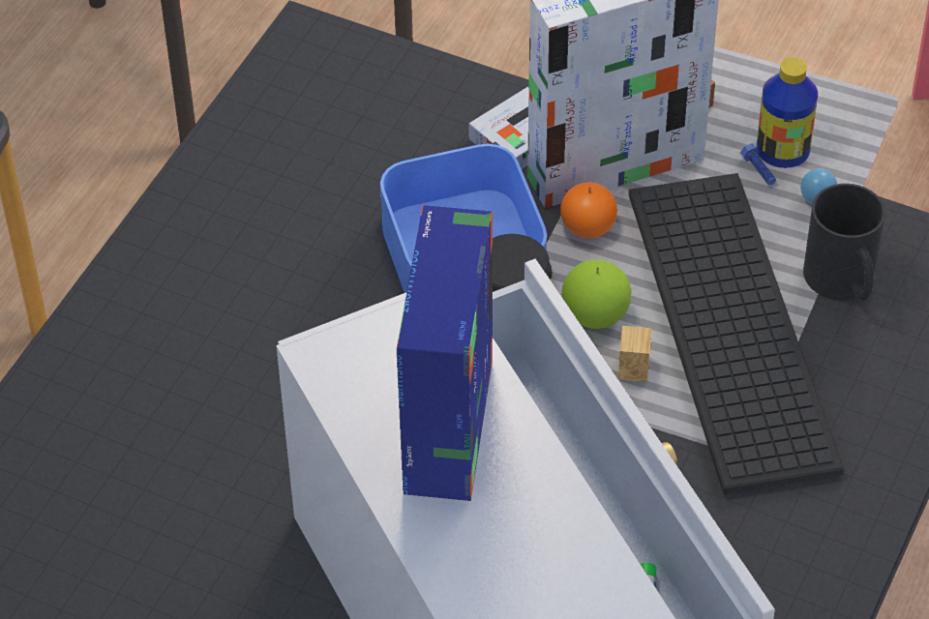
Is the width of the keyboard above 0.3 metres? No.
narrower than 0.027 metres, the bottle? No.
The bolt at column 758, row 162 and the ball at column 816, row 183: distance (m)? 0.09
